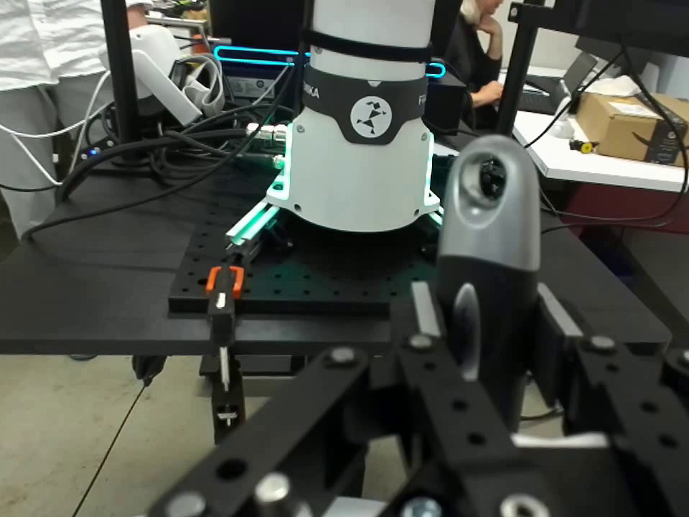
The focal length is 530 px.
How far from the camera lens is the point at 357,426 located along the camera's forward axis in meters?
0.115

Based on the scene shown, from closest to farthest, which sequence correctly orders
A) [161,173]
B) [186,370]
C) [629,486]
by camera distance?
[629,486] → [161,173] → [186,370]

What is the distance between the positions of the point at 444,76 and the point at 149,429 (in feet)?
3.714

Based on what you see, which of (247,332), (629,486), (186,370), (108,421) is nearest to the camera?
(629,486)

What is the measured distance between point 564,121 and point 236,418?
5.175 feet

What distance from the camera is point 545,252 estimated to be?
57.7 centimetres

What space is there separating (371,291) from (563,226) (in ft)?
1.026

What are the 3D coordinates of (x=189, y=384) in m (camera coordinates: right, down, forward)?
(-0.443, 0.362, 1.542)

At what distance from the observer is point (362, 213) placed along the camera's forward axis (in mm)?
500

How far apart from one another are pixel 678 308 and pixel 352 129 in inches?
79.57

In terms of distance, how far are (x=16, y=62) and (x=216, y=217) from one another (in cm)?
101.0

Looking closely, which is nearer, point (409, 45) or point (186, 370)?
point (409, 45)

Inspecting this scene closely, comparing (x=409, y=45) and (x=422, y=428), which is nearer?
(x=422, y=428)

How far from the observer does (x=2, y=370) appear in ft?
5.168

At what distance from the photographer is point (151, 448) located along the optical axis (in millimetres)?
1352

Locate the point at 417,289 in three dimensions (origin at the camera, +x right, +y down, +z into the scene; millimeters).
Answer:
(23, 9, 162)

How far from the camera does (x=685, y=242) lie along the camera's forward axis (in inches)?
76.41

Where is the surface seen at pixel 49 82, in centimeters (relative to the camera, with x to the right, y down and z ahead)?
(-69.3, -41.5, 129.1)

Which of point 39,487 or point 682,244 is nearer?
point 39,487

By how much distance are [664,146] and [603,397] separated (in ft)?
5.410

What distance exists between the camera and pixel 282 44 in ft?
2.787

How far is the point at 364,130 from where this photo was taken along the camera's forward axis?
46.7cm

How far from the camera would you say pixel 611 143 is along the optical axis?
1471mm
